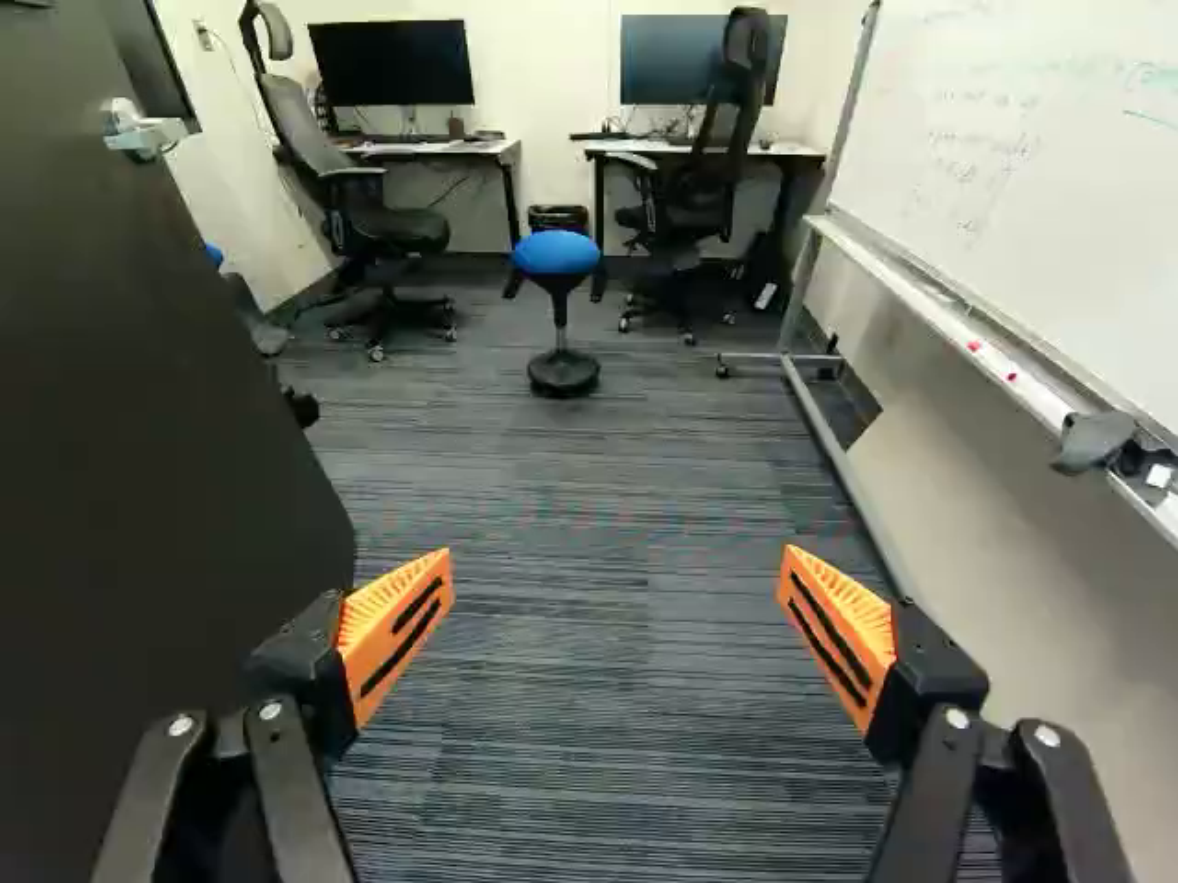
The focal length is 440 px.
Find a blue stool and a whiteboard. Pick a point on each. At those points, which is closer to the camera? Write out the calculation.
Blue stool: pixel (554, 258), depth ≈ 150.9 cm
Whiteboard: pixel (1013, 155), depth ≈ 77.7 cm
Depths: 77.7 < 150.9
Answer: whiteboard
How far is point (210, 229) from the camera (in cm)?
193.9
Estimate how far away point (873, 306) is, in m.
1.737
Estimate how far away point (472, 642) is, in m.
1.065
